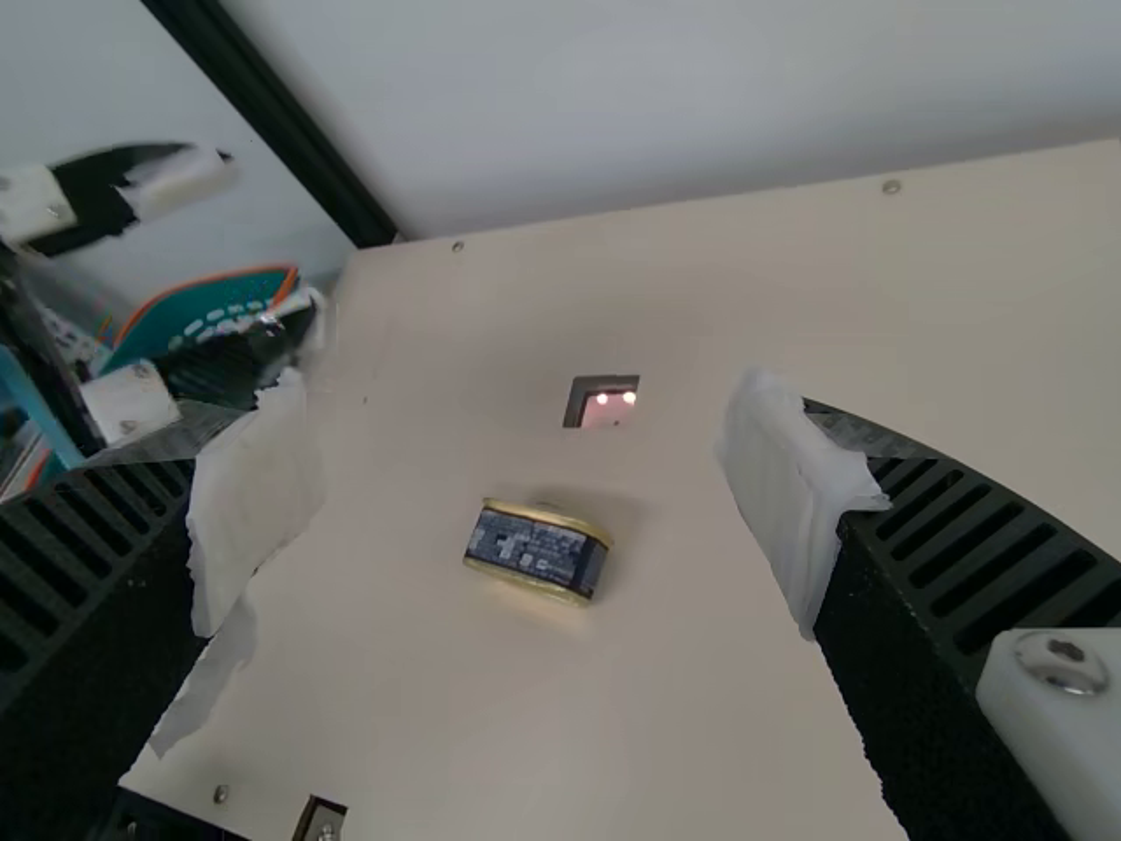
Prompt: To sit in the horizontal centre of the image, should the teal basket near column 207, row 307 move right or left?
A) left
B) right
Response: B)

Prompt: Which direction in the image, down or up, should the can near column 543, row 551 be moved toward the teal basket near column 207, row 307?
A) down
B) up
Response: B)

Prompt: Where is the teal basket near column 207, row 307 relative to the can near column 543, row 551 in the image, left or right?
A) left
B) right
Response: A)

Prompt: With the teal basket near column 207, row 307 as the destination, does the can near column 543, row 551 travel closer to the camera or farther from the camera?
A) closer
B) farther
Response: B)

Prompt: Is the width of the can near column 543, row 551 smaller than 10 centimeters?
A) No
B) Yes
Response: B)

